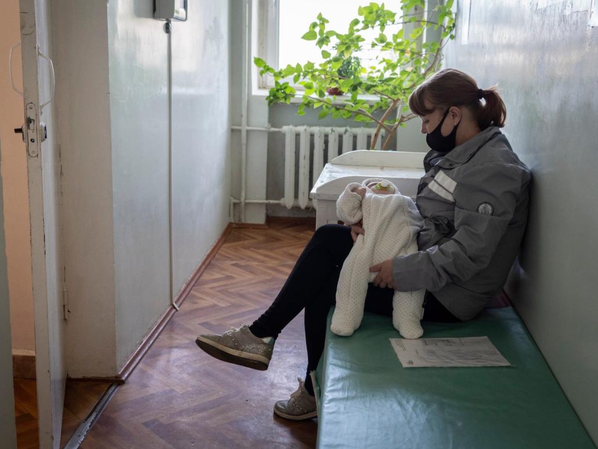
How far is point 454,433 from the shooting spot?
143 centimetres

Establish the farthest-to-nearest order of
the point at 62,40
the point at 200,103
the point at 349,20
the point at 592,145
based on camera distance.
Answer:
1. the point at 349,20
2. the point at 200,103
3. the point at 62,40
4. the point at 592,145

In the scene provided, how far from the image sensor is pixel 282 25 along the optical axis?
17.2ft

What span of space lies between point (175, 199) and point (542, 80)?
1964 millimetres

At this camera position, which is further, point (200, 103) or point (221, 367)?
point (200, 103)

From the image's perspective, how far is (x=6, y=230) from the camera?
103 inches

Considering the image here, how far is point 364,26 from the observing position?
4.04 metres

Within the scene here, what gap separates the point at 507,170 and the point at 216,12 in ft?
9.52

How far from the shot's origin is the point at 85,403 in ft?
7.95

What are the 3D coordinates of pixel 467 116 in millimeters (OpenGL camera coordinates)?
(529, 339, -2156)

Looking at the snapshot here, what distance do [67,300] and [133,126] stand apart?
27.7 inches

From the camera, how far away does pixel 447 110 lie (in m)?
2.16

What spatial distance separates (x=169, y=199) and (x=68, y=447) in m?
1.39

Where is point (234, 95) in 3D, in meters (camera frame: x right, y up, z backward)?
(-0.47, 0.95, -5.07)

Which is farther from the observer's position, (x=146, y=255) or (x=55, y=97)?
(x=146, y=255)

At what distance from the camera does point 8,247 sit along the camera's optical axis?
264 centimetres

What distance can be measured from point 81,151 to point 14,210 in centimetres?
44

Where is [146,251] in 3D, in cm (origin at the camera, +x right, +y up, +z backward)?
(-64, -11, -291)

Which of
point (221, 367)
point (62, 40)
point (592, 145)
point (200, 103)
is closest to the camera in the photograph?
point (592, 145)

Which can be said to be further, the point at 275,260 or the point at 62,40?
the point at 275,260

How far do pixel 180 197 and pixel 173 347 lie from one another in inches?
34.0

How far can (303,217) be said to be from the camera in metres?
5.42

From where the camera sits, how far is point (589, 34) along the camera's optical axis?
1.54 metres
